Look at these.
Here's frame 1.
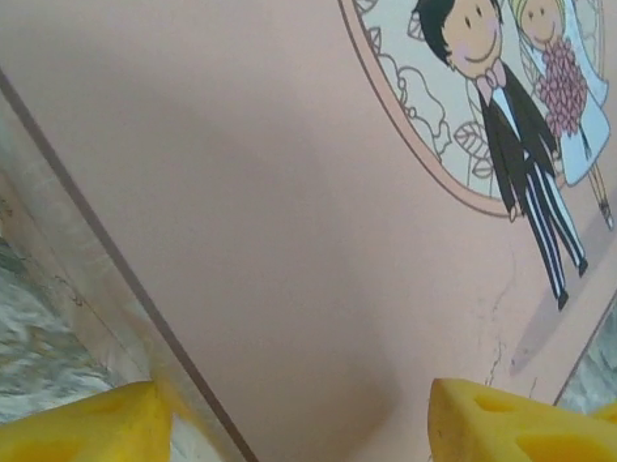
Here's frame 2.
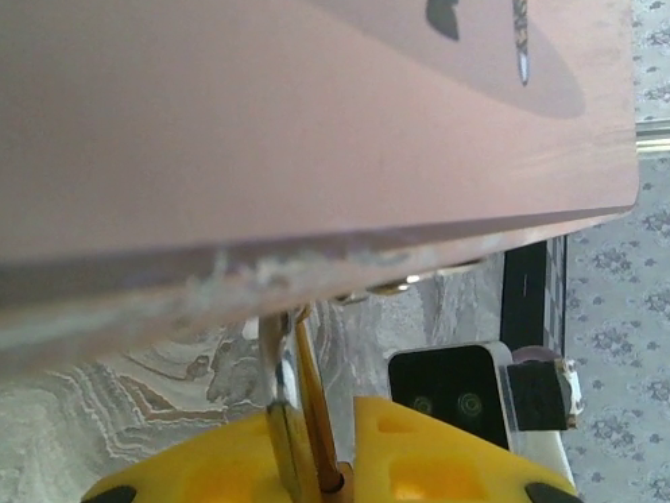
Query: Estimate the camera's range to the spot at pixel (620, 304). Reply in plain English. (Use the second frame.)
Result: The spot at pixel (620, 304) sits 0.745m from the camera.
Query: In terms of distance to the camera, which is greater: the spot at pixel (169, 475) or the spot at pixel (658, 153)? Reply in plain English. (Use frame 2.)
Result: Of the spot at pixel (169, 475) and the spot at pixel (658, 153), the one with the larger depth is the spot at pixel (658, 153).
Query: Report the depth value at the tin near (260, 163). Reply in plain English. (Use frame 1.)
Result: The z-distance from the camera to the tin near (260, 163) is 0.077m.
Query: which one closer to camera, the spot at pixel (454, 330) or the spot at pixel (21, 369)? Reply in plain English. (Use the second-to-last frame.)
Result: Between the spot at pixel (454, 330) and the spot at pixel (21, 369), the one more in the foreground is the spot at pixel (454, 330).
